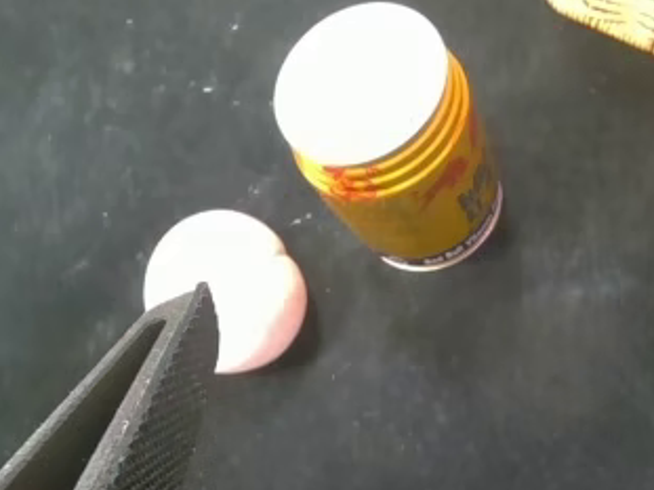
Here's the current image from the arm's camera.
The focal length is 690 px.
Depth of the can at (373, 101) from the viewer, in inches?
It's roughly 8.6 inches from the lens.
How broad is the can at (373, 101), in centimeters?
The can at (373, 101): about 6.0 centimeters.
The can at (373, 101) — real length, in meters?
It's about 0.104 meters long.
